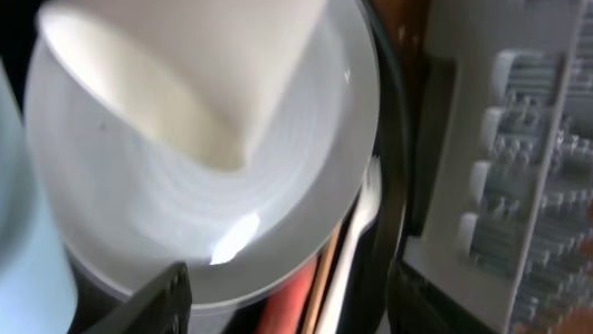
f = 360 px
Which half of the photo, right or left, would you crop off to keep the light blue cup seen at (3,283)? right
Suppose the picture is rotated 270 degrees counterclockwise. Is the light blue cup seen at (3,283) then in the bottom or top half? top
